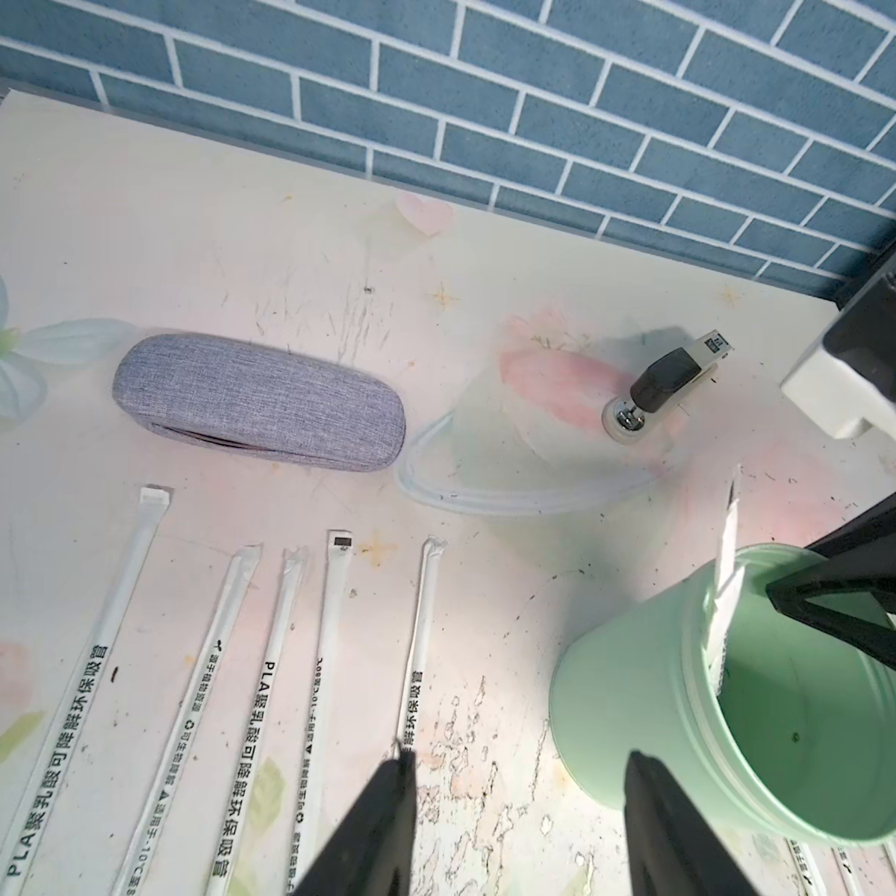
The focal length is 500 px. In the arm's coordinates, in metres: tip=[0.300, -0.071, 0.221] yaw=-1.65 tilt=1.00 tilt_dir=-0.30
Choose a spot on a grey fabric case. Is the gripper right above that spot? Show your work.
Grey fabric case: pixel (256, 412)
Spot straight below the gripper: (392, 770)
Error right in the picture ≈ -0.102 m
Error up in the picture ≈ 0.172 m
Picture right, in the arm's axes = (cos(yaw), sin(yaw)) = (cos(-1.65), sin(-1.65)) = (-0.079, -0.997)
Picture up, in the arm's axes = (-sin(yaw), cos(yaw)) = (0.997, -0.079)
Move = error right × picture right + error up × picture up = -0.102 × (-0.079, -0.997) + 0.172 × (0.997, -0.079) = (0.180, 0.088) m
Target = tip + move = (0.300, -0.071) + (0.180, 0.088) = (0.480, 0.017) m
Length of the move = √(0.180² + 0.088²) = 0.200 m
Lined up (within 0.02 m)? 0.200 ≥ 0.02, so no
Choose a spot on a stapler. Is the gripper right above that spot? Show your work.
Stapler: pixel (670, 379)
Spot straight below the gripper: (392, 770)
Error right in the picture ≈ 0.172 m
Error up in the picture ≈ 0.242 m
Picture right, in the arm's axes = (cos(yaw), sin(yaw)) = (cos(-1.65), sin(-1.65)) = (-0.079, -0.997)
Picture up, in the arm's axes = (-sin(yaw), cos(yaw)) = (0.997, -0.079)
Move = error right × picture right + error up × picture up = 0.172 × (-0.079, -0.997) + 0.242 × (0.997, -0.079) = (0.228, -0.191) m
Target = tip + move = (0.300, -0.071) + (0.228, -0.191) = (0.528, -0.262) m
Length of the move = √(0.228² + (-0.191)²) = 0.297 m
Lined up (within 0.02 m)? 0.297 ≥ 0.02, so no
